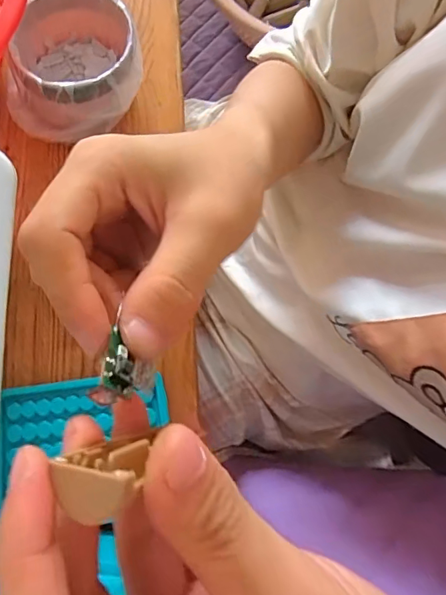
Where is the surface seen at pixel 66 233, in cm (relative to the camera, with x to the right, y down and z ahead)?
(-4.5, -1.9, 11.9)

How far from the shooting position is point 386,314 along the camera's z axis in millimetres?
274

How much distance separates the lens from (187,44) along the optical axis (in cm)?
56.9

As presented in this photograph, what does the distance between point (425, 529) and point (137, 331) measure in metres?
0.310

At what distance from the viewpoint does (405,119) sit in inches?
9.36

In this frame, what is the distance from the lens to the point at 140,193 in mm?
139

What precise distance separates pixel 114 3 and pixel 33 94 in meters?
0.113

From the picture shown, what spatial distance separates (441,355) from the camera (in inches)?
9.25

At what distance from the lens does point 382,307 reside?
27.8 cm

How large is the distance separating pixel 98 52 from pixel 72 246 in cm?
38.3

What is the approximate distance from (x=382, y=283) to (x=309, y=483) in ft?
0.717

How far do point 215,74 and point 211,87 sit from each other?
20mm

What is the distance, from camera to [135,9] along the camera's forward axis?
437mm

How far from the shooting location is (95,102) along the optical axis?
357 mm

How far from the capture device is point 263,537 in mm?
117

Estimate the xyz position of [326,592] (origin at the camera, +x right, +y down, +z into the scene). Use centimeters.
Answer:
(1.8, 5.8, 11.7)

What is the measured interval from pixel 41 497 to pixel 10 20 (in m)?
0.354

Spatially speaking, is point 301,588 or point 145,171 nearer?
point 301,588

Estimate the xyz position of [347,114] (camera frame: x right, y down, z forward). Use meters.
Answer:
(0.081, -0.129, 0.309)
